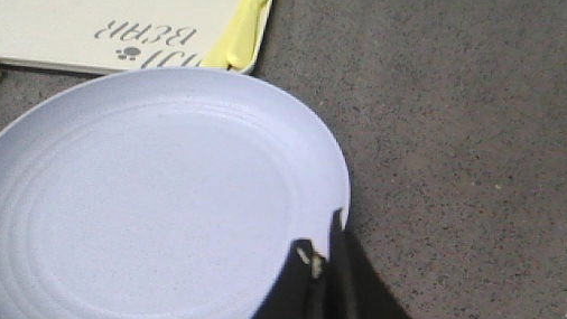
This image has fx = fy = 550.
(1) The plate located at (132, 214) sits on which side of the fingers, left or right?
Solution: left
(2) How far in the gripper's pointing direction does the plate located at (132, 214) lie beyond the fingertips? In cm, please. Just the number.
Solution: 21.1
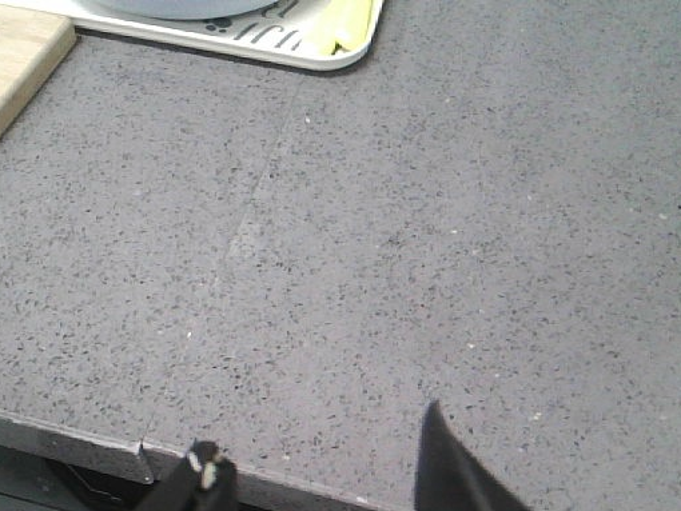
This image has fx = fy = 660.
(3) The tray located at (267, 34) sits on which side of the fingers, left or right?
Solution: left
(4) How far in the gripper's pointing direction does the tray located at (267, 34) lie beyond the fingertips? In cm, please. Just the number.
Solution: 39.5
